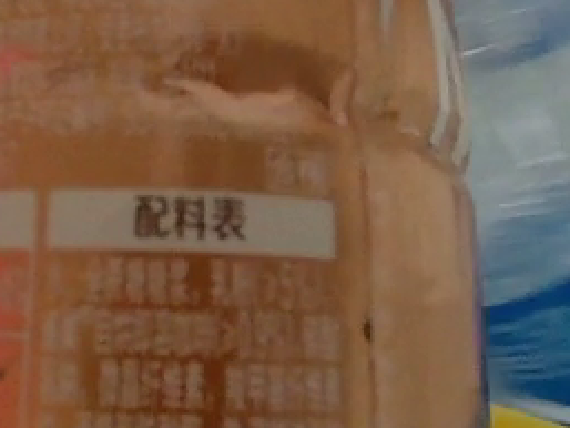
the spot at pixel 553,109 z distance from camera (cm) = 22.8
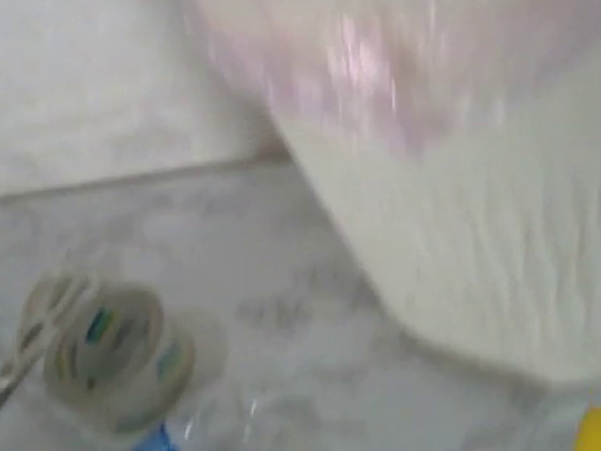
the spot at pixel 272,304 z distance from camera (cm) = 49.3
